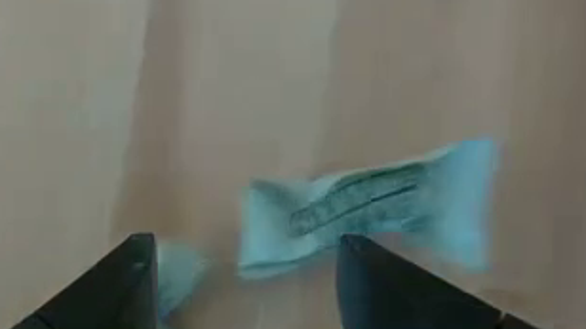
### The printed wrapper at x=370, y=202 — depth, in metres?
0.14

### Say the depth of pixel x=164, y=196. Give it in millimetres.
147

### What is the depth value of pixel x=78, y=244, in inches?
6

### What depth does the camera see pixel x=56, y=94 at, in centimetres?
14

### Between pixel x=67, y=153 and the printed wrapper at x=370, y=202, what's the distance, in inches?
3

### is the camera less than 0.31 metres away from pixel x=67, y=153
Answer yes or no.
yes

